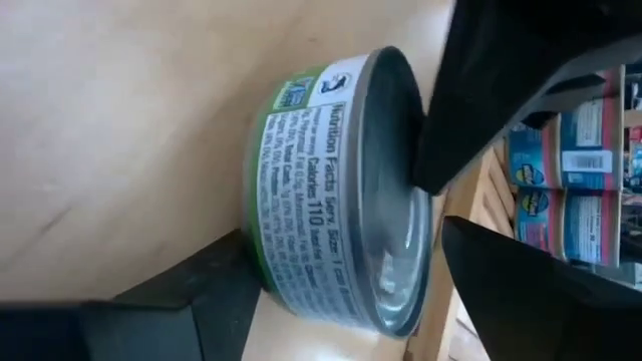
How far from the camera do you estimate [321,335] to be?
139mm

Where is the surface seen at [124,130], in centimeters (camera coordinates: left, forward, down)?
(4.9, 8.1, -1.3)

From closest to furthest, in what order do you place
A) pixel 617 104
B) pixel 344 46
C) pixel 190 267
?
pixel 190 267 → pixel 344 46 → pixel 617 104

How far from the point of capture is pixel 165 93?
3.45 inches

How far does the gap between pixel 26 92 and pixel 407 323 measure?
0.11 m

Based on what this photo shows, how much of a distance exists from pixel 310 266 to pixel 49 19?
8.0cm

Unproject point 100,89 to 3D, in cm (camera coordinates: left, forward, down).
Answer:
(5.2, 7.7, -2.2)

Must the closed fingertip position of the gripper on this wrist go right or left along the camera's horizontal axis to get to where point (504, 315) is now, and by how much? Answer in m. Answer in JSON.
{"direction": "right", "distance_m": 0.032}

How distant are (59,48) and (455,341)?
11.46 inches

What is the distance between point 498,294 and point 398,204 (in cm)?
3.4

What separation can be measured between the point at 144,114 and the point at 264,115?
1.21 inches

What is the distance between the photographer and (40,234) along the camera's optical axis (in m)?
0.07

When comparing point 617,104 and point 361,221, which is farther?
point 617,104

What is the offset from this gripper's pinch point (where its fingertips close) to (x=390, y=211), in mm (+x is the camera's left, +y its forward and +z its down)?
(-9, -18, -10)

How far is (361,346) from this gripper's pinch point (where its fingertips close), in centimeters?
8.3

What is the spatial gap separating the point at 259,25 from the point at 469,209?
17.9cm

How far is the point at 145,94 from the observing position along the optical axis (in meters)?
0.08

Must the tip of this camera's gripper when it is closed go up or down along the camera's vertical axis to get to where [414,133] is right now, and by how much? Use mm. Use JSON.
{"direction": "up", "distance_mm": 34}

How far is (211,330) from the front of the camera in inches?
2.68

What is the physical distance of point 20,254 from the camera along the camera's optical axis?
67mm

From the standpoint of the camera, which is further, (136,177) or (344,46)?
(344,46)

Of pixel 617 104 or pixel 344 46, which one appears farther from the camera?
pixel 617 104

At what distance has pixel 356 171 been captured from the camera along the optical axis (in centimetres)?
7.3

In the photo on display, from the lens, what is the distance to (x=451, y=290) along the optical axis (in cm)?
20.0

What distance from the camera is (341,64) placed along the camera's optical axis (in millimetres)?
90

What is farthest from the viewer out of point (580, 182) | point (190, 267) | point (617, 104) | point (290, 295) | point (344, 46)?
point (580, 182)

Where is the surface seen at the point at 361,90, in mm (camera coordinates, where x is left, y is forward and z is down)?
(-10, 78, -22)
